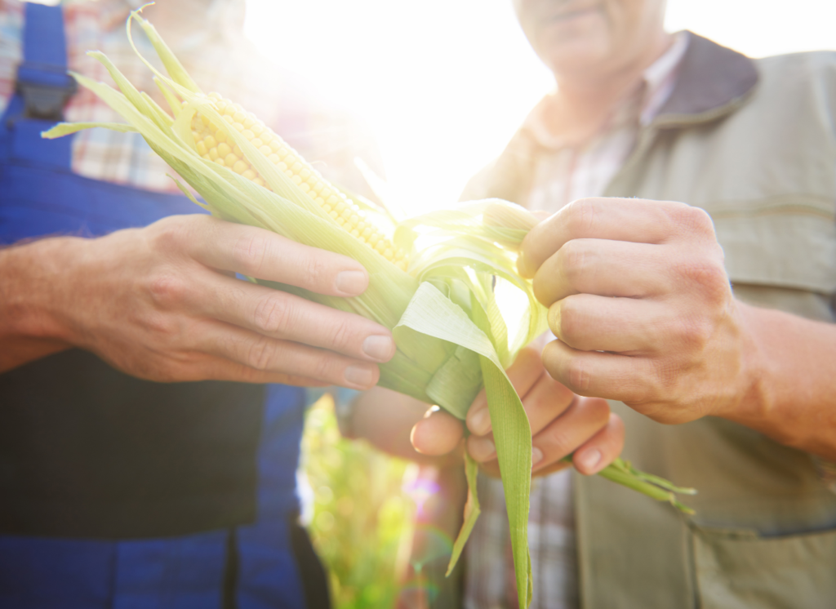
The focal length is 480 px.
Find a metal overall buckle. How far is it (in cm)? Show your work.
Location: (45, 95)
Edge pixels: (18, 92), (72, 95)
Apparent size = √((72 − 18)² + (95 − 92)²) = 54 px
Real size ≈ 3.8 cm
Distance = focal length × real size ÷ apparent size = 480 × 3.8 ÷ 54 = 33.8 cm
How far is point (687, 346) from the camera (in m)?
0.194
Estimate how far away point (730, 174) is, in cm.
34.3
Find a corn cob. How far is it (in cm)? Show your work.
Location: (399, 301)
Edge pixels: (94, 56), (686, 507)
Apparent size = √((686 − 94)² + (507 − 56)²) = 744 px
Real size ≈ 34.6 cm
Distance = focal length × real size ÷ apparent size = 480 × 34.6 ÷ 744 = 22.3 cm
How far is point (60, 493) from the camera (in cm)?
32.2
